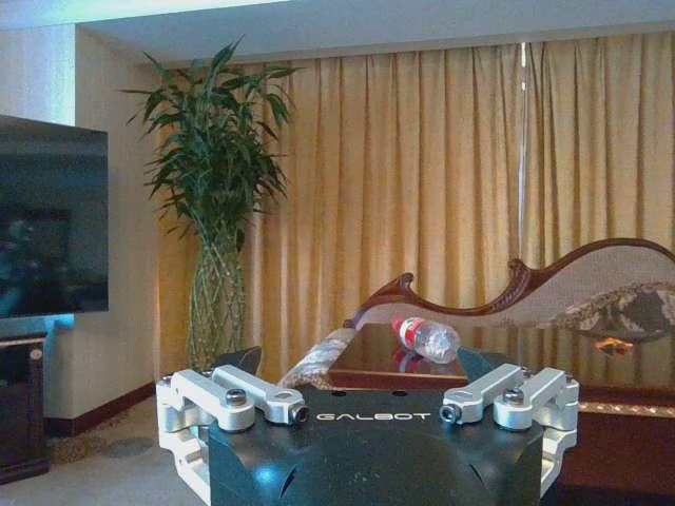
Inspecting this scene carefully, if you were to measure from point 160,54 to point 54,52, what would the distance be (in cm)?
60.2

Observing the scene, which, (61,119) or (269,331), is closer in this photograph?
(61,119)

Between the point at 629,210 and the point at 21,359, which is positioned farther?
the point at 629,210

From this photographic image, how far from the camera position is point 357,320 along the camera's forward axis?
2.190m

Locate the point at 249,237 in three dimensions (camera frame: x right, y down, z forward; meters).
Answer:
(-0.632, -0.148, 2.887)

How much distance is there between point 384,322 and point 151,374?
1776 mm

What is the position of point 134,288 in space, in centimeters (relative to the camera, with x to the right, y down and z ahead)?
(-137.5, 19.6, 275.5)

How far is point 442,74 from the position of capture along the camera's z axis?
2691 mm

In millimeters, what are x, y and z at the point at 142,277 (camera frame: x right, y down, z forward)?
(-1359, 130, 2840)

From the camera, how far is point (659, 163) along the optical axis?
2.507m

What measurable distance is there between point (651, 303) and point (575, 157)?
3.863 ft

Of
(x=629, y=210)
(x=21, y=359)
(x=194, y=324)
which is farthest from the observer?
(x=629, y=210)

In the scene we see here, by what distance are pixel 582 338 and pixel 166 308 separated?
2.758m

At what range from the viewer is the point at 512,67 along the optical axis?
2624 mm

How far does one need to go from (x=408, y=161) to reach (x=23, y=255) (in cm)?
217.4

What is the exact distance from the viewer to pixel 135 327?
275.4 cm

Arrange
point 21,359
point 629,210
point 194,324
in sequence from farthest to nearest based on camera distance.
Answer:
point 629,210 → point 194,324 → point 21,359

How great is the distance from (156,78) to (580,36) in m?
2.836

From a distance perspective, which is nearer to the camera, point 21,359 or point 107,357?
point 21,359

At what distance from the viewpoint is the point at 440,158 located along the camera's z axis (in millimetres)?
2689

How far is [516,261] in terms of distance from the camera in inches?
83.83

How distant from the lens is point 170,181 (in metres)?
2.211

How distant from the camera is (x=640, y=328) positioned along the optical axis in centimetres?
174.6
